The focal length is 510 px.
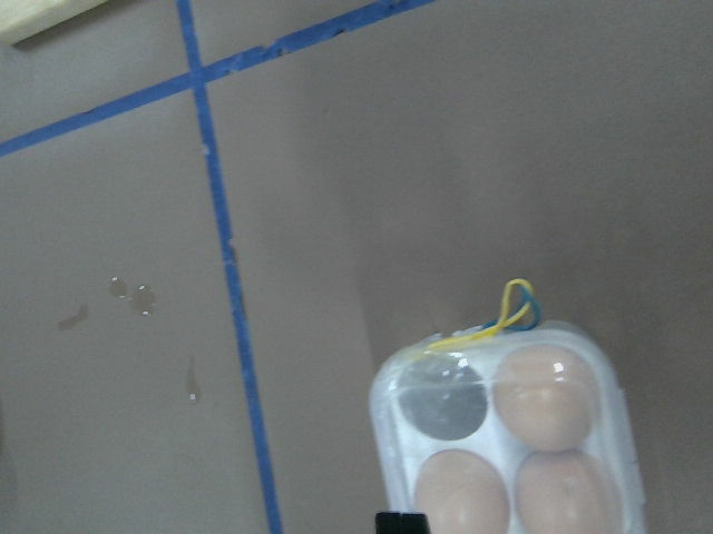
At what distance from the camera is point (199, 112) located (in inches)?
12.56

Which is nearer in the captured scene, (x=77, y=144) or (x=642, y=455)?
(x=642, y=455)

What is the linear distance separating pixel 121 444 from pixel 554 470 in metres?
0.298

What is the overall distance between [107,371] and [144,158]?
0.154 meters

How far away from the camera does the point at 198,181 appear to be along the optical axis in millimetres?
324

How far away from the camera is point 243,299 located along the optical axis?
31.9 centimetres

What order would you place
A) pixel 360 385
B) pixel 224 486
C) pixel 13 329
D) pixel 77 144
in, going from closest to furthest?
1. pixel 360 385
2. pixel 224 486
3. pixel 77 144
4. pixel 13 329

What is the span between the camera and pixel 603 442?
21.7cm

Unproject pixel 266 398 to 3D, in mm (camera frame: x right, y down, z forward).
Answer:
(-56, 83, 319)

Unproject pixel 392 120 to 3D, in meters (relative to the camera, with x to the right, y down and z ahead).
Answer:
(0.018, -0.077, 0.273)

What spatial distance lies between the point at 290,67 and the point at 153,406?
0.242 meters

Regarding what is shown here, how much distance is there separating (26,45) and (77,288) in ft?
0.592

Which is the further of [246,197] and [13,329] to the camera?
[13,329]

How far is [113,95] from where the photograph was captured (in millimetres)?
344

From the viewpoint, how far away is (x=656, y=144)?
229mm

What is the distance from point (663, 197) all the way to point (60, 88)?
15.01 inches

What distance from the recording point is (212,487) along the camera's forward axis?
342mm

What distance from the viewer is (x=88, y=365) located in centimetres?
37.6

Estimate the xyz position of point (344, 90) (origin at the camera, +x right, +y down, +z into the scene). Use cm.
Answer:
(-0.7, -9.6, 28.2)

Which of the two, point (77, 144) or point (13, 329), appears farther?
point (13, 329)

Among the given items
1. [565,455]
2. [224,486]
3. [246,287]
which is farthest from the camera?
[224,486]

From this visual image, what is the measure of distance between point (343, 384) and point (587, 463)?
0.134m

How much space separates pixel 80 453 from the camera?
0.388 metres
